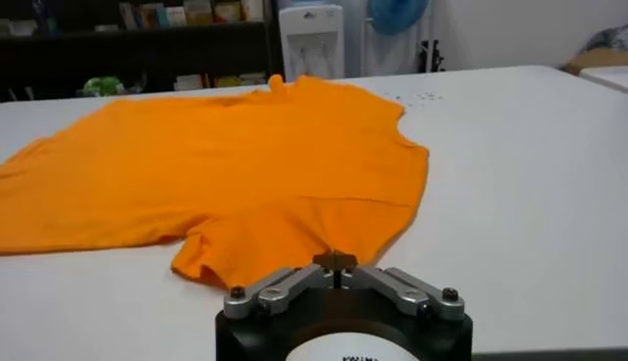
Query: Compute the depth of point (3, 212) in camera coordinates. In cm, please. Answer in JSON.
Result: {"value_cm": 32.8}
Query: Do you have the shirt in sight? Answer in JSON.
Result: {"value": true}
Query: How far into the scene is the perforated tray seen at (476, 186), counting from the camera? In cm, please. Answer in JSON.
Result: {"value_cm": null}
